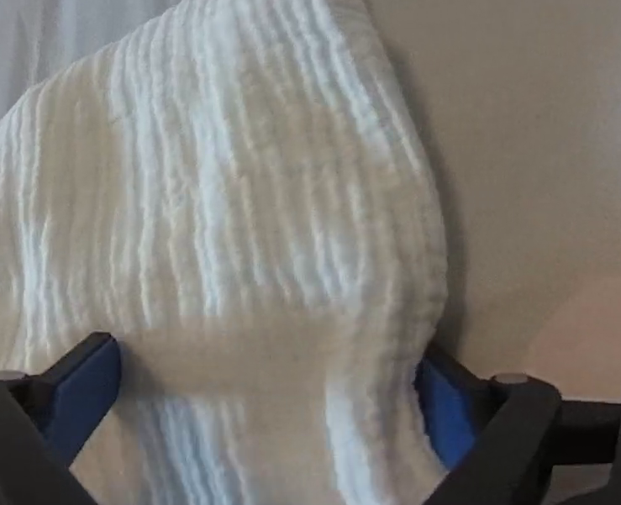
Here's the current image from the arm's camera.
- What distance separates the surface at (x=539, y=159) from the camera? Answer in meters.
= 0.163
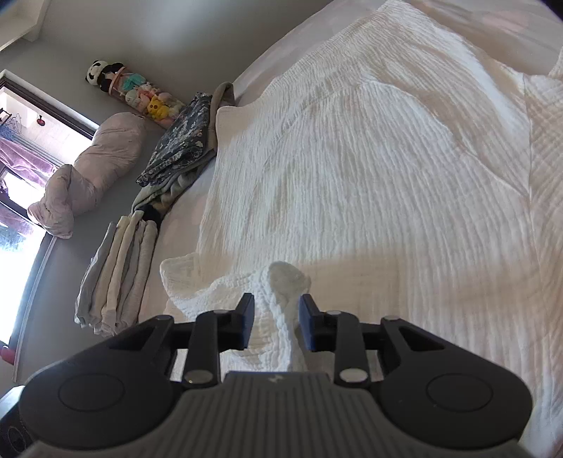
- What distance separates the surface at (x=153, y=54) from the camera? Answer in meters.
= 1.520
